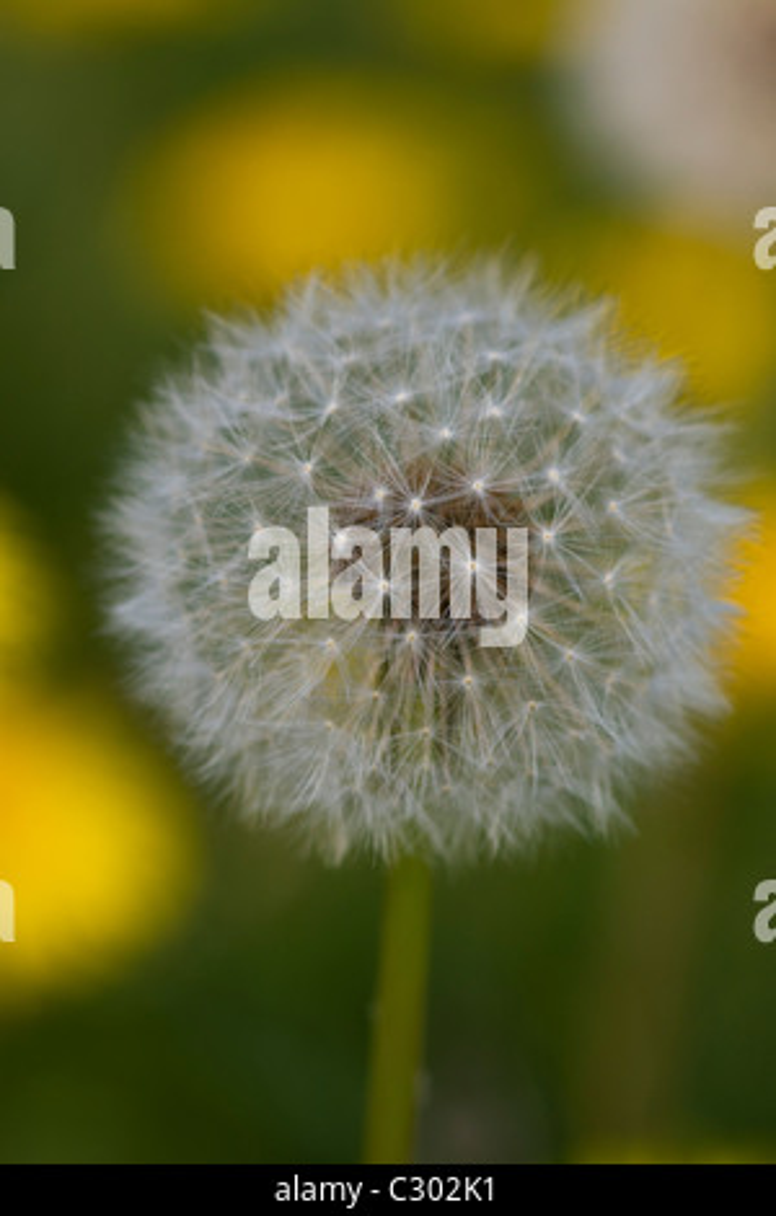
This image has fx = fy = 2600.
Pick the nearer of the yellow flower near (316, 184) and the green stem near (399, 1015).

green stem

Tell me the actual length of the yellow flower near (316, 184). Answer in mm. Digits only.

40

Please give distance of the yellow flower near (316, 184) from the green stem near (399, 1015). Answer in mm. Digits only.

120

